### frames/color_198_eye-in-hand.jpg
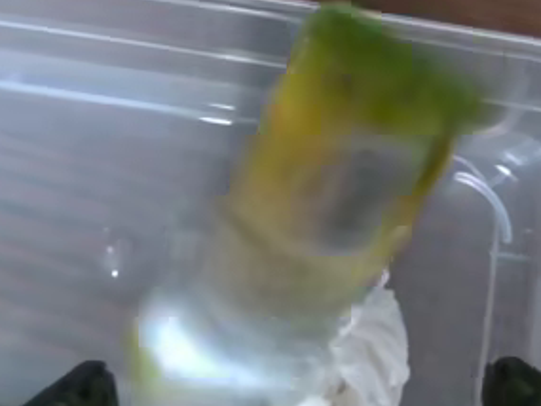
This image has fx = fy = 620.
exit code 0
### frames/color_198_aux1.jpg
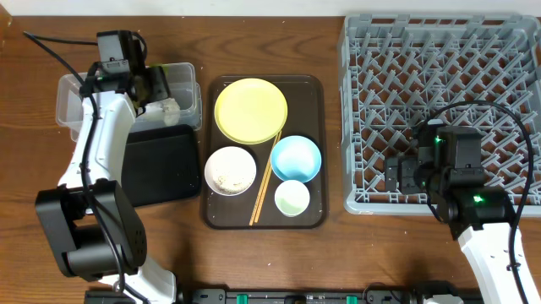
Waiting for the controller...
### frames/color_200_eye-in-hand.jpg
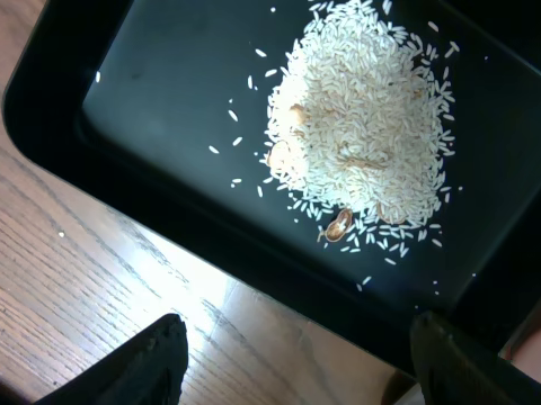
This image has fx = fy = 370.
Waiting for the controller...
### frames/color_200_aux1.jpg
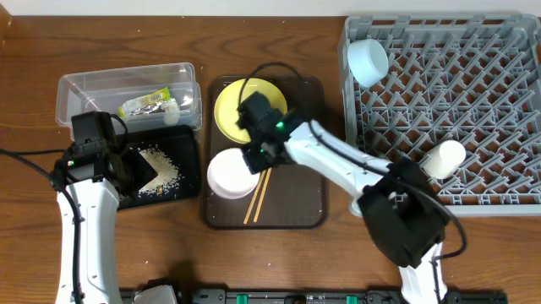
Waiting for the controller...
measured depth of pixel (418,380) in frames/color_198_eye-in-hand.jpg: 0.223 metres
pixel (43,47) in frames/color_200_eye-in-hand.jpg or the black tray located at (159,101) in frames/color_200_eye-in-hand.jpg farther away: the black tray located at (159,101) in frames/color_200_eye-in-hand.jpg
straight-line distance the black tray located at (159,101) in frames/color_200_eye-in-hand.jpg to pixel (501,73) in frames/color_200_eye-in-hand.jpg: 0.189 metres
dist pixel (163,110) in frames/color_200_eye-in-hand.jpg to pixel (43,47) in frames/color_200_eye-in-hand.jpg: 0.059 metres
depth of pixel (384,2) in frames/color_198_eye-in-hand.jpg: 0.236 metres
